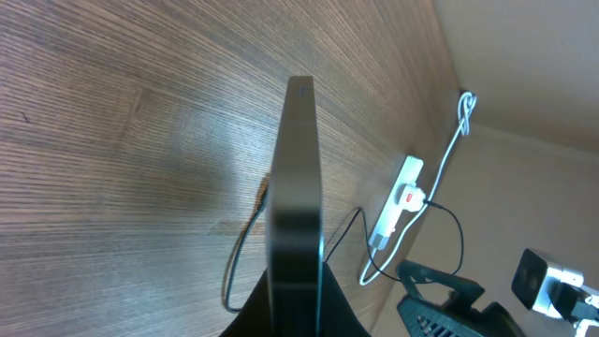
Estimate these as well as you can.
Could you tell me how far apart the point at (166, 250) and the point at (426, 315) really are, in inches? About 8 in.
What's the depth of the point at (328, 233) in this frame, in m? About 0.47 m.
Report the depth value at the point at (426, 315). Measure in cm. About 22 cm.
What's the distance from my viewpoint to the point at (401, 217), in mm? About 745 mm.
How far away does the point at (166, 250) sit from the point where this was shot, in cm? About 25 cm.
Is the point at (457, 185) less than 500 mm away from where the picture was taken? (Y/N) N.
